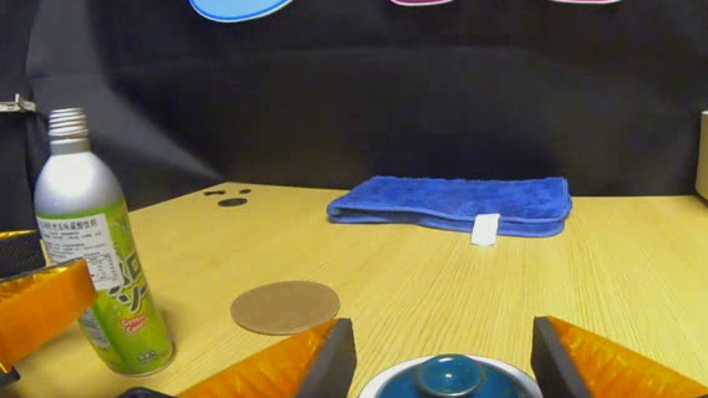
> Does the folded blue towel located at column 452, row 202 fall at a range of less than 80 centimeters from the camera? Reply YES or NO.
YES
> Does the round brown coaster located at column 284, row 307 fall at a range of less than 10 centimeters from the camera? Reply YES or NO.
NO
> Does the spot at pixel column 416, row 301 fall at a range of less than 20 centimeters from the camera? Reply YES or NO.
NO
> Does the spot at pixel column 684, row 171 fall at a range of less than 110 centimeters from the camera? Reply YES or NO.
YES
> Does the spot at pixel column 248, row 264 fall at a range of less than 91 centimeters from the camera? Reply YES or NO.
YES
